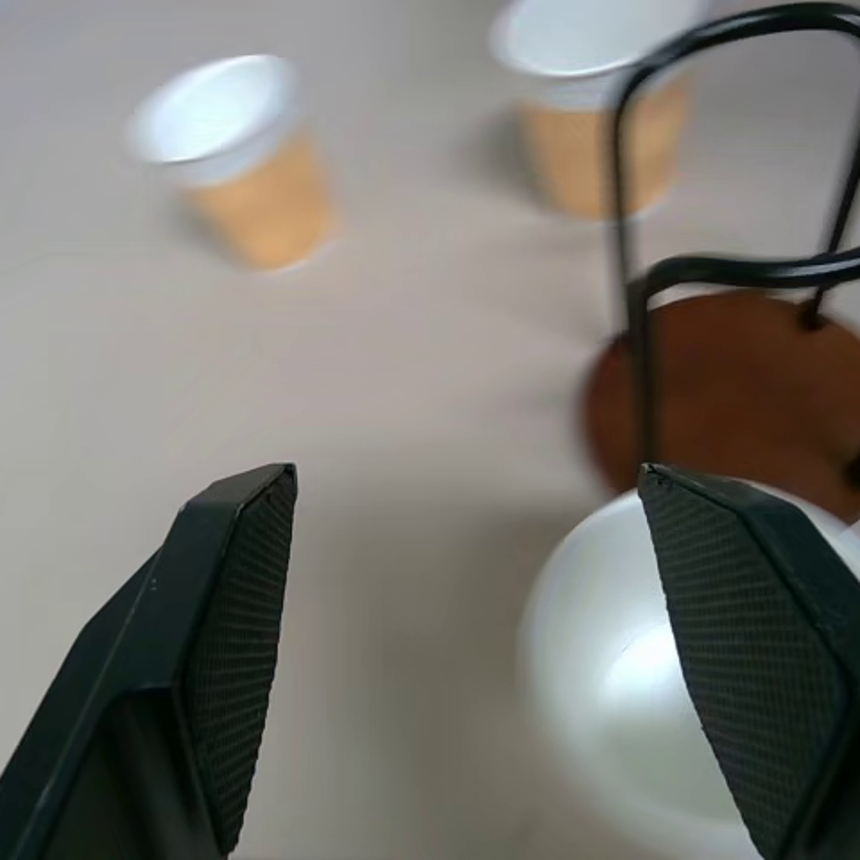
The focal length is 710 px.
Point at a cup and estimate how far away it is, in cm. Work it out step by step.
Pixel: (235, 178)
Opposite edges: (202, 67), (260, 268)
Size in the image = √((260 - 202)² + (268 - 67)²) = 209 px
Real size ≈ 10.1 cm
Depth = focal length × real size / size in the image = 710 × 10.1 / 209 = 34.3 cm
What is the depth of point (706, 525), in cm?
8.5
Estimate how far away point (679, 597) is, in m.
0.094
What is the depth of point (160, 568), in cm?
7.1
